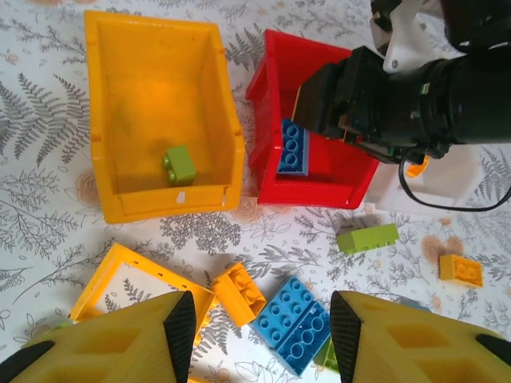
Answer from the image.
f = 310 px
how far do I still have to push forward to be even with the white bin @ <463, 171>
28.8 centimetres
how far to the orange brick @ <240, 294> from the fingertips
18.8 centimetres
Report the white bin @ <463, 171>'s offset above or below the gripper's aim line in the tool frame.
7.2 centimetres down
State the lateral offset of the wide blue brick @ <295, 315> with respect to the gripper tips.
3.3 centimetres to the right
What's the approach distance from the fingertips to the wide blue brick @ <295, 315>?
14.7 centimetres
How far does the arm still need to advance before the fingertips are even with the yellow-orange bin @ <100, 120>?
16.9 centimetres
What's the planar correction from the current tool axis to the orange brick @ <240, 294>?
1.8 centimetres to the left and 12.8 centimetres down
